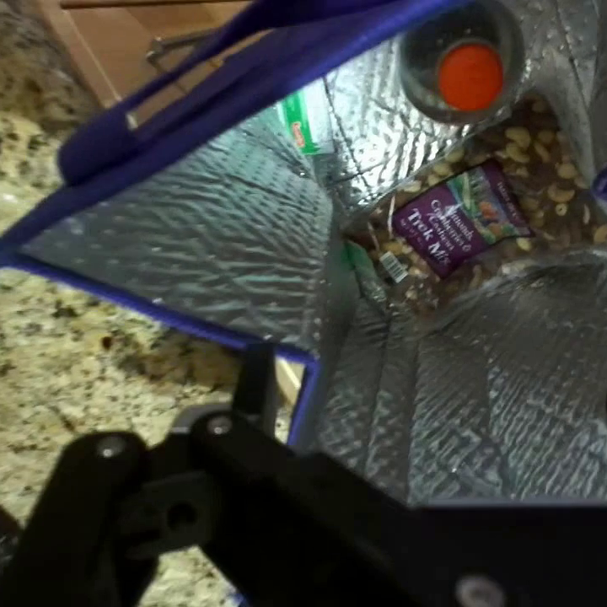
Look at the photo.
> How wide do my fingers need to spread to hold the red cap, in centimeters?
About 4.9 cm
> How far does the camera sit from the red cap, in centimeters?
About 47.9 cm
